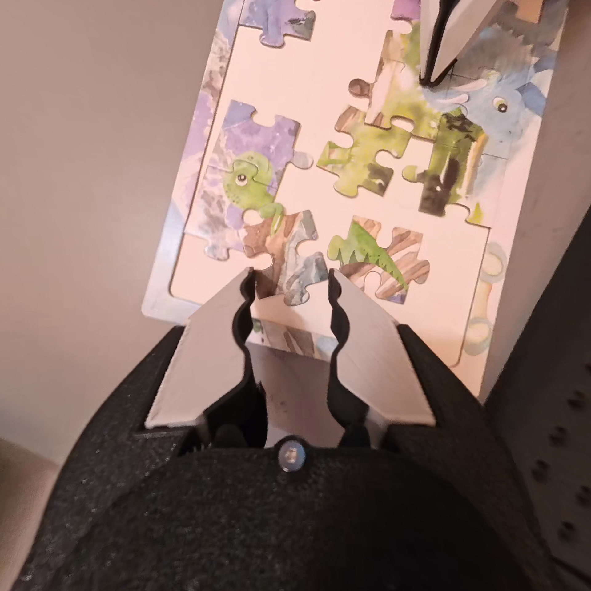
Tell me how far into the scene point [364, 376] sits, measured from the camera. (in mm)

73 mm from the camera.

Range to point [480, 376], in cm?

Maybe 15.5 cm.

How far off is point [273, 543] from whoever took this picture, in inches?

I'd estimate 1.6 in.

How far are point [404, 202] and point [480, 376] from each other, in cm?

~12.0 cm

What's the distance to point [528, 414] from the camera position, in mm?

About 138 mm.

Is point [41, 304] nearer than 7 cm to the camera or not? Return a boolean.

False

